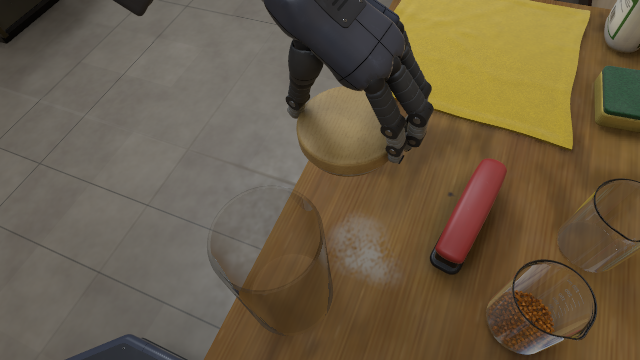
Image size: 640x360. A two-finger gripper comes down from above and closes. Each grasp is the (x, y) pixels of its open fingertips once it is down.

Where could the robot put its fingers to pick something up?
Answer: [[447, 203], [493, 225]]

